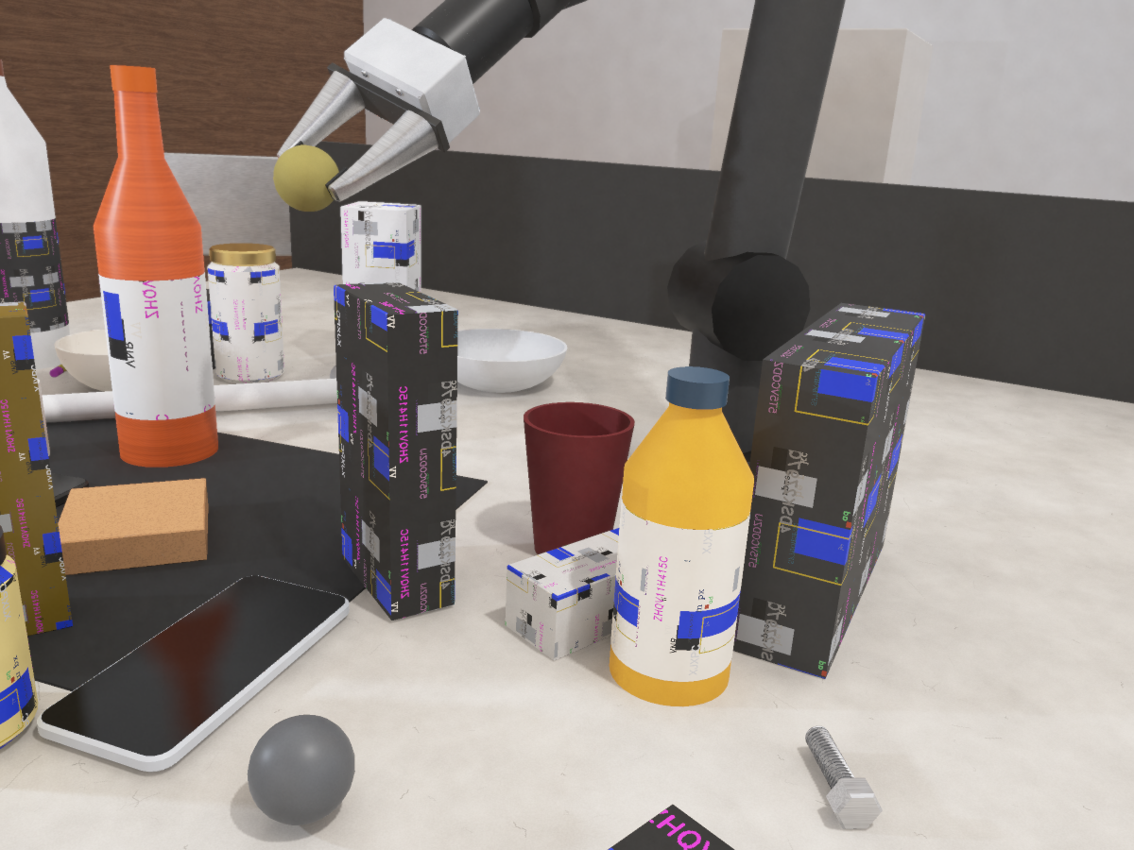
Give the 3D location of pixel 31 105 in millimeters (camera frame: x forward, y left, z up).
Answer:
(2823, 1686, 1007)

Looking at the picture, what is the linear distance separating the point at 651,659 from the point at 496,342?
2.127 feet

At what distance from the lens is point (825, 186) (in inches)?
45.72

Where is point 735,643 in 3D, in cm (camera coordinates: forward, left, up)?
(50.8, -9.6, -12.4)

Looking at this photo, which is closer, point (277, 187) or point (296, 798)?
point (296, 798)

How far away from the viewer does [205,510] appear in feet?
1.981

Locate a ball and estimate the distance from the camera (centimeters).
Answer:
(300, 770), 35.2 centimeters

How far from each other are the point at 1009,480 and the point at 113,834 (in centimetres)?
72.8

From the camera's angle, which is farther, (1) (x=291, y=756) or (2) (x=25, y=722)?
(2) (x=25, y=722)

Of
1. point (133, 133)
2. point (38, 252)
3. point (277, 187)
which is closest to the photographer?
point (277, 187)

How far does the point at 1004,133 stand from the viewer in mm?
2913

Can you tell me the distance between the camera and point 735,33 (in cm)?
248.8

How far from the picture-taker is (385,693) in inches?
18.00

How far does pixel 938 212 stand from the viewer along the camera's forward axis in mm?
1104

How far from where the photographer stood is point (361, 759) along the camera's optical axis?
41.0 cm

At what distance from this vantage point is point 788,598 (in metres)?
0.485

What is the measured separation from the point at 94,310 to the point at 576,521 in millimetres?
961

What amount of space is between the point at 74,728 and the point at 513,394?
0.608 metres
